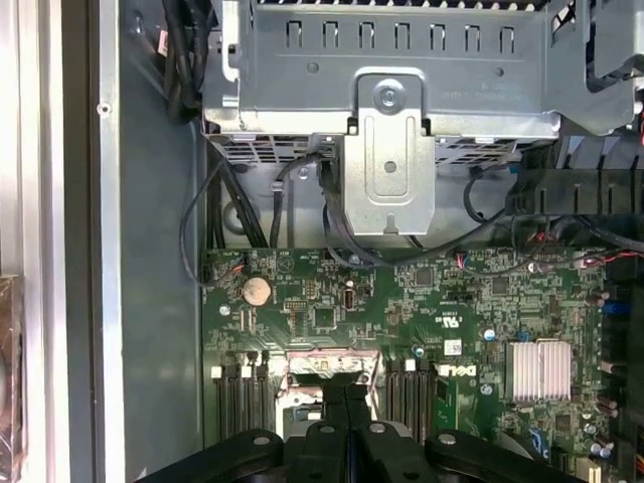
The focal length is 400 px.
Point 569,398 lies at roughly 30 centimeters from the camera.
Relative to the camera, point 486,343 sits at a depth of 30 centimeters.
Measured from the camera, point 216,420 is 29 centimeters away.
Measured from the camera, the closer of point 538,52 and point 594,306 is point 538,52.
The distance between the lens and point 248,87 is 20 centimeters.
